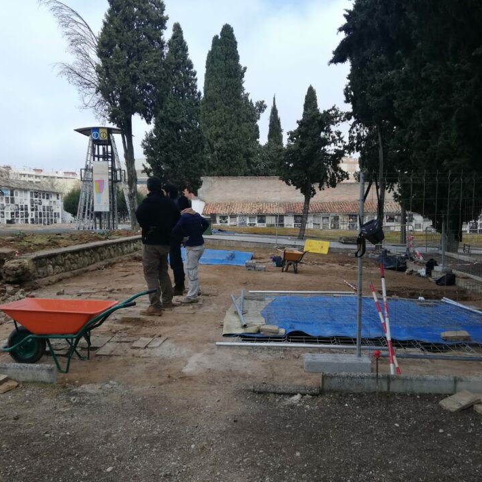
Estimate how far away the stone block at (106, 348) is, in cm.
521.1
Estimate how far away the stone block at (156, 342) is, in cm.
547.3
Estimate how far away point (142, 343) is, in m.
5.402
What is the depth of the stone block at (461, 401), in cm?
392.4
